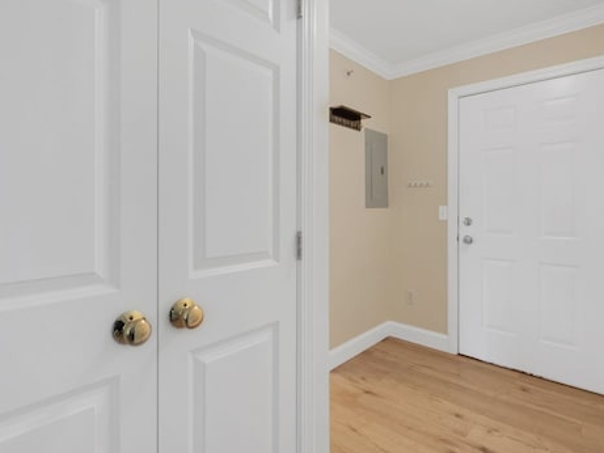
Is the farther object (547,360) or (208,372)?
(547,360)

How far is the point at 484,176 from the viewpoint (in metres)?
2.67

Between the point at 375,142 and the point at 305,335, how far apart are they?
7.09 feet

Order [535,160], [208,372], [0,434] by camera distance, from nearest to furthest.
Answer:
[0,434], [208,372], [535,160]

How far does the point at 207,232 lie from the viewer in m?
0.94

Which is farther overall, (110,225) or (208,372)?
(208,372)

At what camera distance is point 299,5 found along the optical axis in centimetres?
114

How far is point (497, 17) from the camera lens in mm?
2290

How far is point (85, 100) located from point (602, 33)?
287cm

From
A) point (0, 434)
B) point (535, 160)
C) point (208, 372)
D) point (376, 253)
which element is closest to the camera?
point (0, 434)

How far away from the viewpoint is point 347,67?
2688 millimetres

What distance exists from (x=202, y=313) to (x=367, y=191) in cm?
223

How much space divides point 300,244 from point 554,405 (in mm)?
2048

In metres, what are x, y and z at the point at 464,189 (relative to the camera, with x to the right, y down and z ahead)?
(1.25, -0.29, 2.77)

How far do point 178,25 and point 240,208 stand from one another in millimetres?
476

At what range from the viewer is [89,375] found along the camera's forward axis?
2.42 feet

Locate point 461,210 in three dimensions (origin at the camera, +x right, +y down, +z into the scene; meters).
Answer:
(1.23, -0.13, 2.79)

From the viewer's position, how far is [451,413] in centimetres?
209

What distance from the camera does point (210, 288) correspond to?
948 millimetres

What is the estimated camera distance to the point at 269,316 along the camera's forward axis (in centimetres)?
110

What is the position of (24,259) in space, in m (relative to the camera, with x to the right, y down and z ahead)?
(-0.50, 0.06, 0.66)

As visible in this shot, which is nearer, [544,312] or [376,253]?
[544,312]

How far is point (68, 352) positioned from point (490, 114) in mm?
2851
